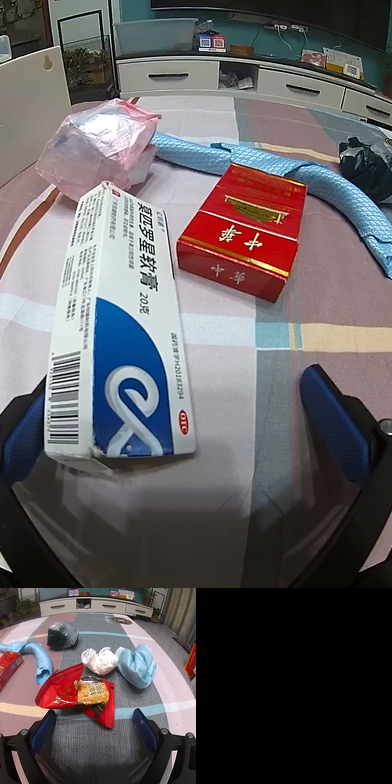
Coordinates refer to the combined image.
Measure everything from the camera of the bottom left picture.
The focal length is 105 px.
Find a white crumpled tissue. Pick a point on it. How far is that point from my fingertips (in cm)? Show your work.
Where the fingertips would meet: at (96, 710), depth ≈ 12.9 cm
White crumpled tissue: at (100, 660), depth ≈ 14.3 cm
Ahead = object depth - fingertip depth = 14.3 - 12.9 = 1.4 cm
Right of the fingertips ≈ 0.5 cm
Down from the fingertips ≈ -6.5 cm
Distance = √(ahead² + right² + down²) = √(1.4² + 0.5² + (-6.5)²) = 6.7 cm
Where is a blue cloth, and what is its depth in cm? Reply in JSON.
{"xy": [39, 656], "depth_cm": 15.7}
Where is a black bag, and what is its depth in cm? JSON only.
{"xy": [62, 635], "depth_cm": 17.3}
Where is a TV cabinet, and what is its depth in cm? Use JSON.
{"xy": [96, 606], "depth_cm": 140.9}
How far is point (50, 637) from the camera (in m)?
0.171
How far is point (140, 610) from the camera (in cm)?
150.5
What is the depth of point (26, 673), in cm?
15.5
